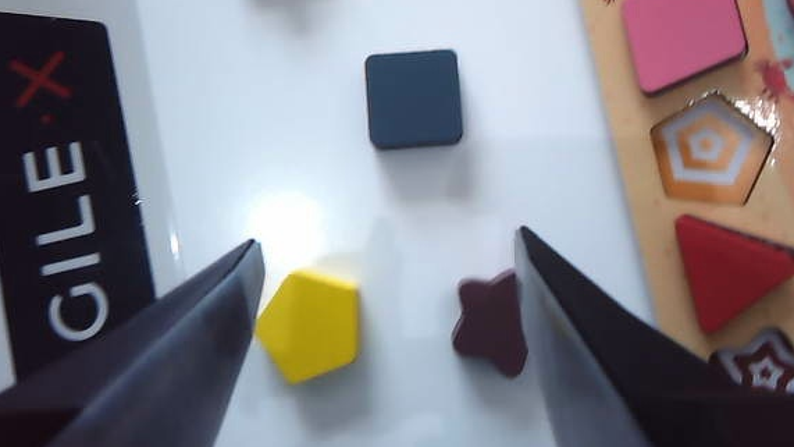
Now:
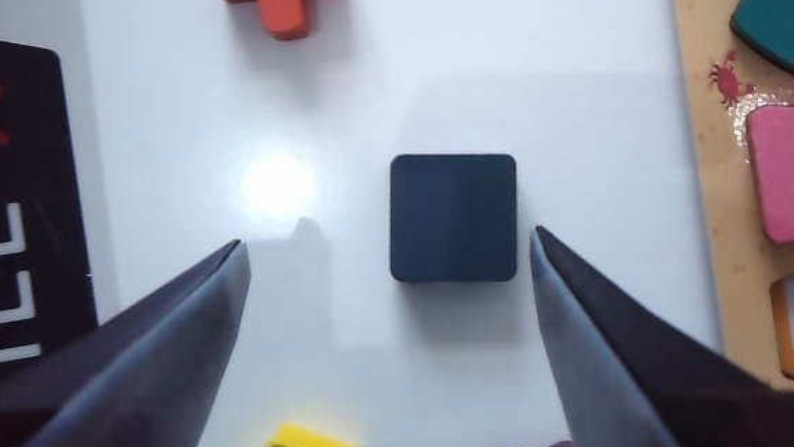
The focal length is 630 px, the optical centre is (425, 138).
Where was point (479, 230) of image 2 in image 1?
[432, 104]
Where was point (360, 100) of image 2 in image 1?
[340, 24]
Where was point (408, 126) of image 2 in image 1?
[377, 40]
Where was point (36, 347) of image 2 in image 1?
[96, 256]
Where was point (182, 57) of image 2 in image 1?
[206, 2]
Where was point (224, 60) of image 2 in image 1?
[237, 2]
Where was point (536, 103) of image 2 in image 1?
[471, 16]
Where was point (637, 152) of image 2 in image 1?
[548, 45]
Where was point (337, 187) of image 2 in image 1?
[327, 89]
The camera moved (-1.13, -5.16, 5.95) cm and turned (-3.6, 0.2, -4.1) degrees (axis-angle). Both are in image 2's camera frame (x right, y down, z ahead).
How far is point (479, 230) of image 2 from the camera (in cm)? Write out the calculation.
Match in image 1: (432, 104)
Lens distortion: small
With the camera's turn undone = (432, 104) rotated by (3.6, -0.2, 4.1) degrees = (434, 65)
Parallax in y = 65 - 230 = -165 px
Pixels from centre = 65 - 138 = -73 px
Depth = (focal length × move down - pixels from centre × move ahead) / parallax = (630 × (-5.16) - (-73) × 5.95) / (-165) = (-3250.8 - (-434.35)) / (-165) = -2816.45 / (-165) = 17.1 cm
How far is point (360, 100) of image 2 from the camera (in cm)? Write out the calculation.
Match in image 1: (340, 24)
Lens distortion: small
With the camera's turn undone = (340, 24) rotated by (3.6, -0.2, 4.1) degrees = (346, -23)
Parallax in y = -23 - 100 = -123 px
Pixels from centre = -23 - 138 = -161 px
Depth = (focal length × move down - pixels from centre × move ahead) / parallax = (630 × (-5.16) - (-161) × 5.95) / (-123) = (-3250.8 - (-957.95)) / (-123) = -2292.85 / (-123) = 18.6 cm
